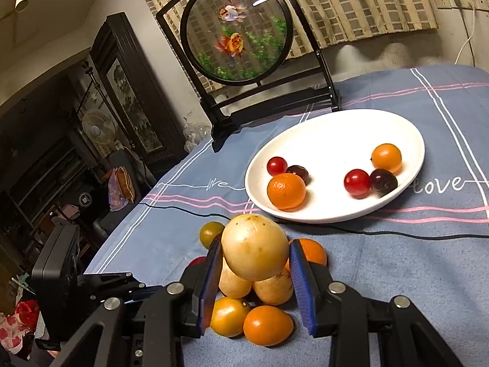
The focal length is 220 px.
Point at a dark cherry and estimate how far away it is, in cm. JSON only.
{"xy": [383, 181], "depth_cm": 20.0}
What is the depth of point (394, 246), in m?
0.17
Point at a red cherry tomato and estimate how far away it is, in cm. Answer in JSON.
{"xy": [357, 181], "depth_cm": 22.1}
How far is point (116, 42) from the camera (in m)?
1.14
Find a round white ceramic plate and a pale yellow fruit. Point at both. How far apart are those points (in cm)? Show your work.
Round white ceramic plate: at (333, 144), depth: about 34.4 cm
Pale yellow fruit: at (255, 244), depth: about 10.6 cm
Offset across the image: about 16.2 cm
Depth offset = 34.4 - 10.6 = 23.8 cm
Total distance = sqrt(offset across the image^2 + depth offset^2) = sqrt(16.2^2 + 23.8^2) = 28.8 cm
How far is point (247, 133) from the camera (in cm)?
56.3
